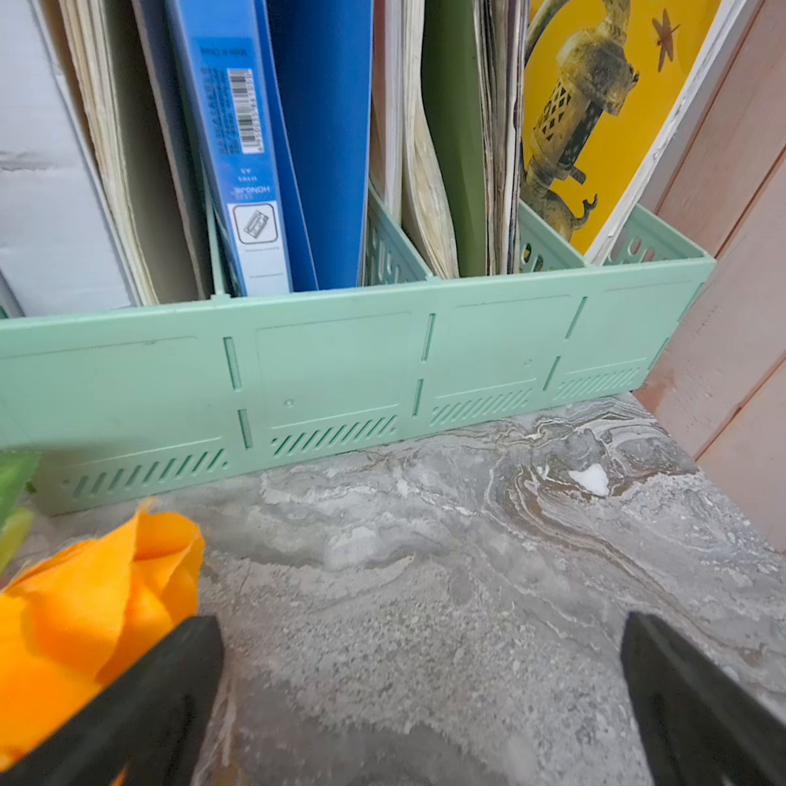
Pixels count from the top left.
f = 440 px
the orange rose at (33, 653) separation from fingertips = 9.4 cm
